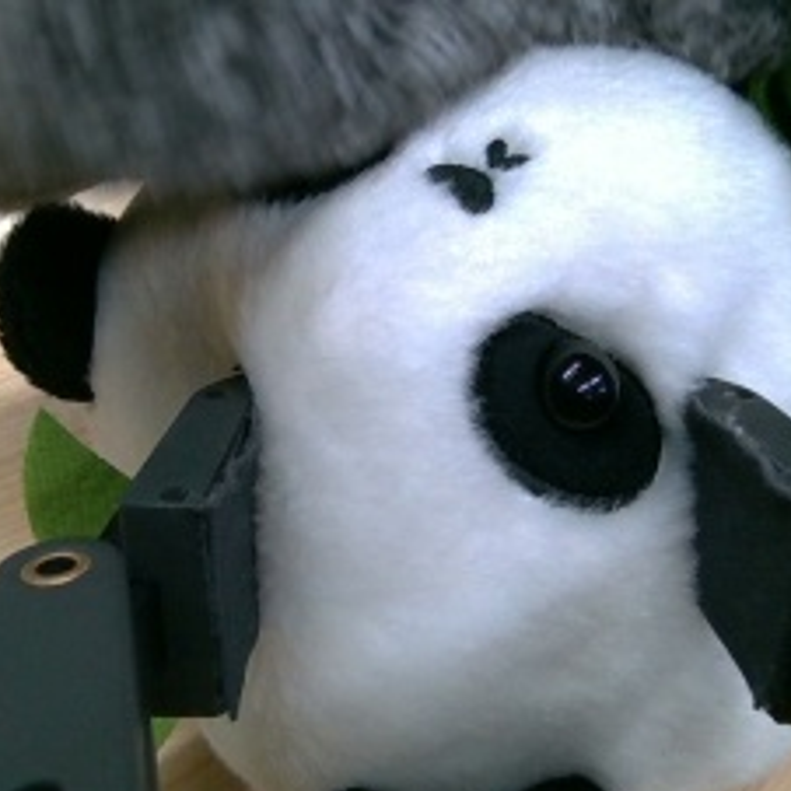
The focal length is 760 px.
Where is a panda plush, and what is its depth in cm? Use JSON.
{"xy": [526, 435], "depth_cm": 7.9}
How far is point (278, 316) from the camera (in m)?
0.086
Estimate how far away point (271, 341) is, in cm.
8.6
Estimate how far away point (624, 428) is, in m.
0.082
